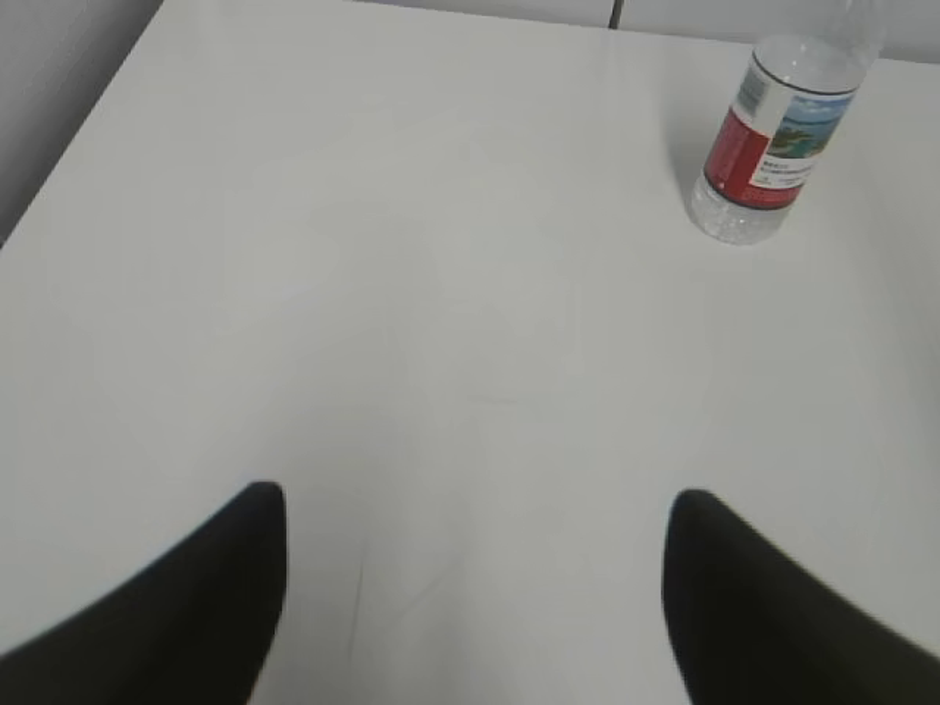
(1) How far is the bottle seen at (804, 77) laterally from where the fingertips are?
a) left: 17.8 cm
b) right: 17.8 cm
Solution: b)
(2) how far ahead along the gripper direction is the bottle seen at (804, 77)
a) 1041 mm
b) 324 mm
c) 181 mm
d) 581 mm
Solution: b)
